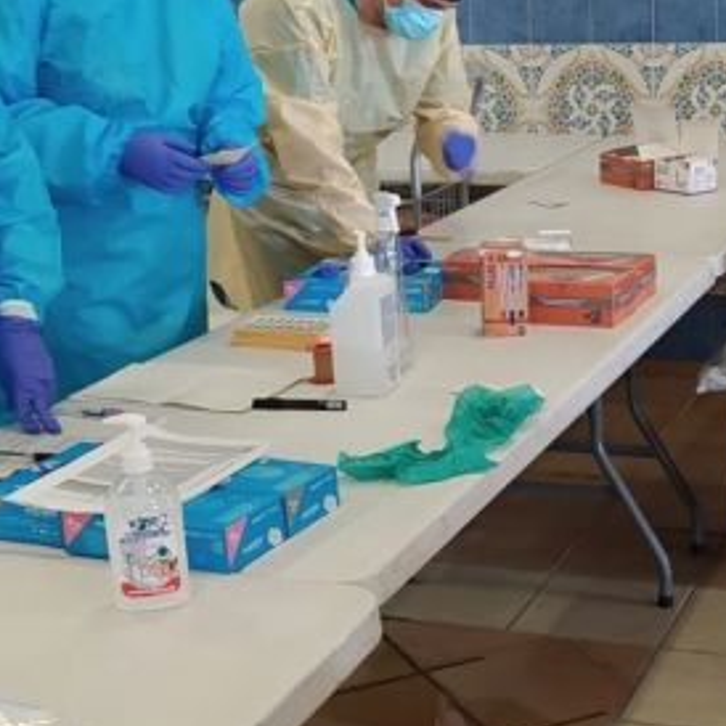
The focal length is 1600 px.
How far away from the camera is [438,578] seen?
11.5ft

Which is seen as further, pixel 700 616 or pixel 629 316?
pixel 700 616

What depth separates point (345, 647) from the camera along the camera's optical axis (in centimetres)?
144

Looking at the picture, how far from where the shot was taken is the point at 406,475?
182cm

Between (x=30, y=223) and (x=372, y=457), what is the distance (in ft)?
2.51

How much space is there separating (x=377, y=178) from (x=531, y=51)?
3.69ft

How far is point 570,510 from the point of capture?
382 cm

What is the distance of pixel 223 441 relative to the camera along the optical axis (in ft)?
6.27

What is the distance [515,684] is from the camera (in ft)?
9.60

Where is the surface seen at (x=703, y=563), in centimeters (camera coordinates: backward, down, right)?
(-342, 43, 74)

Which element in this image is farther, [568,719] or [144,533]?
[568,719]

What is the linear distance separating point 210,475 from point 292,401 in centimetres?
41

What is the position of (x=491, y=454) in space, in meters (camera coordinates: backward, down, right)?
(-1.89, 0.11, 0.15)

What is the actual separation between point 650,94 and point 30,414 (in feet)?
9.68

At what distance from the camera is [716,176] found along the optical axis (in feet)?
12.0

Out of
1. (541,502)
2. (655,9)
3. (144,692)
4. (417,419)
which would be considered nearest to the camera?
(144,692)

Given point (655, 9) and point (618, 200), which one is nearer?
point (618, 200)

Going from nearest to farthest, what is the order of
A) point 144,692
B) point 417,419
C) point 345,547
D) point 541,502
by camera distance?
1. point 144,692
2. point 345,547
3. point 417,419
4. point 541,502

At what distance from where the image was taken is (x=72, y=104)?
8.89ft

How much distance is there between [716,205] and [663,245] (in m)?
0.43

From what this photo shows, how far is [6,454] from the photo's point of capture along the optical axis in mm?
2023

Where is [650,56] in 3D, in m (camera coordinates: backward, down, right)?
(-4.63, -0.88, 0.83)

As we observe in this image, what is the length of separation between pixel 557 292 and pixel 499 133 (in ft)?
7.99
